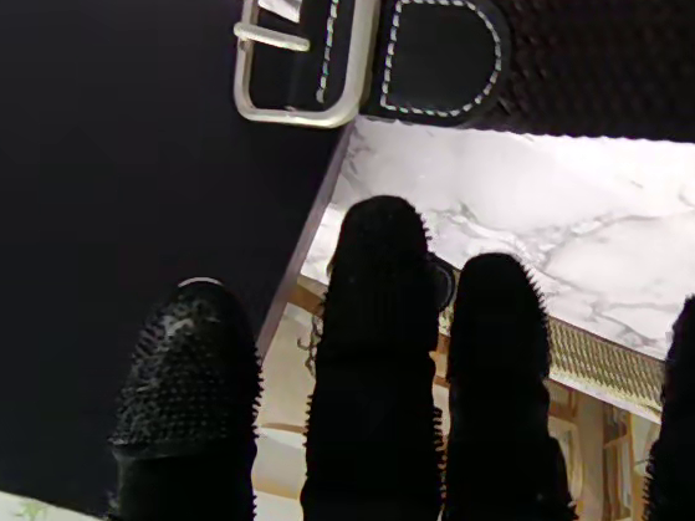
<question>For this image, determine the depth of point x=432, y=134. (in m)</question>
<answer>0.248 metres.</answer>
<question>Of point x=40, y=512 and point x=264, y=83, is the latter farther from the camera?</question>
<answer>No.</answer>
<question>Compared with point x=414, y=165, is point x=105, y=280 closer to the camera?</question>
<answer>Yes.</answer>
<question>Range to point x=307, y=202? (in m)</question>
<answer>0.203 metres.</answer>
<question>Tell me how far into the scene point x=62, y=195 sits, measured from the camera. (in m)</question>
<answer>0.195 metres.</answer>
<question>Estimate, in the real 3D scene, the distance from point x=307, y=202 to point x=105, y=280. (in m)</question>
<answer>0.055 metres.</answer>
